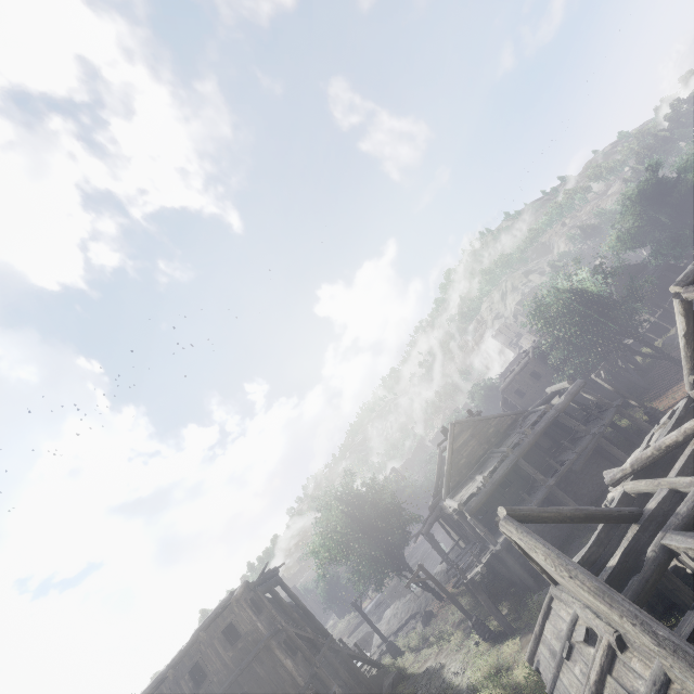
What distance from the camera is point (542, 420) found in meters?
21.9

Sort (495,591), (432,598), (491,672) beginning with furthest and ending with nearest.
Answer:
(432,598)
(495,591)
(491,672)

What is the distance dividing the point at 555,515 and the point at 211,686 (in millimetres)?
19506

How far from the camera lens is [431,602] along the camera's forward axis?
33.2 m

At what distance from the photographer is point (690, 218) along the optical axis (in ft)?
108

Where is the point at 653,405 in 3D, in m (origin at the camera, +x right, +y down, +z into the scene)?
(22.69, 4.30, 25.70)

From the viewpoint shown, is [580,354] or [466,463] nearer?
[466,463]

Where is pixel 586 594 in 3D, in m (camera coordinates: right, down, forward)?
(4.84, 5.02, 7.03)

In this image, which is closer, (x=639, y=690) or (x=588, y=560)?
(x=639, y=690)

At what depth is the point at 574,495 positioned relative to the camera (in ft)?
70.4

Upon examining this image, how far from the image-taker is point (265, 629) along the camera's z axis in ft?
61.5

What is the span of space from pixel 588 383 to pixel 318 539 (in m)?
27.2

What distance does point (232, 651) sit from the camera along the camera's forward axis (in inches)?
713

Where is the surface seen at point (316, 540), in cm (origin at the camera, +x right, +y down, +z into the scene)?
(-257, 1610, 2886)

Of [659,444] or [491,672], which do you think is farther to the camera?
[491,672]

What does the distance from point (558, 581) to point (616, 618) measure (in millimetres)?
5381

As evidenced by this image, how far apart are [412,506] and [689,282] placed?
63789 mm

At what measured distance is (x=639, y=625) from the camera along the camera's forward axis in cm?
605

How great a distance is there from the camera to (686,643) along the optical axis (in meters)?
5.54

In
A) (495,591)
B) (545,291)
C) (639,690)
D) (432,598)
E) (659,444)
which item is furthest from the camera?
(432,598)

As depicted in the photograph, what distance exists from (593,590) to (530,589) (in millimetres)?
14143

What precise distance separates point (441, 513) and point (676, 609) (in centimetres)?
1705

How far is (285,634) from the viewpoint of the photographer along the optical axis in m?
19.7
